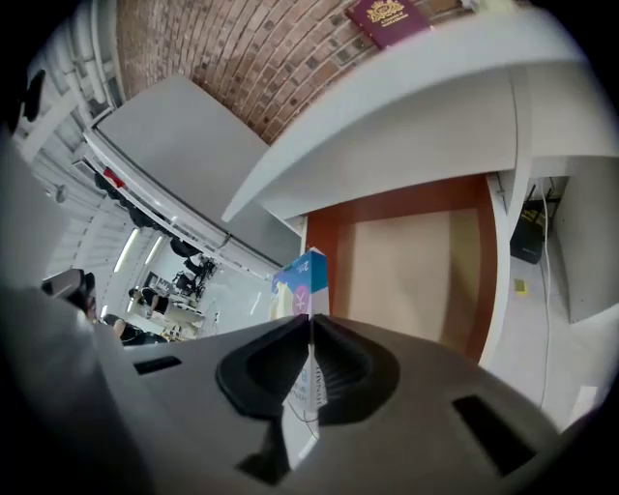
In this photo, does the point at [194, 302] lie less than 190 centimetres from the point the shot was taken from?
nope
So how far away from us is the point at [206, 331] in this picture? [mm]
Looks like 2123 millimetres.
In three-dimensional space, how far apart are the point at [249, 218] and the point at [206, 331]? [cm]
About 287.8 centimetres.
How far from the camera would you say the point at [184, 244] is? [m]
The point at [184, 244] sits about 0.806 metres away.
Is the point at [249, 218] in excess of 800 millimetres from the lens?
nope
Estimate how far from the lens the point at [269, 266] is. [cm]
Roughly 65.2 centimetres from the viewpoint.
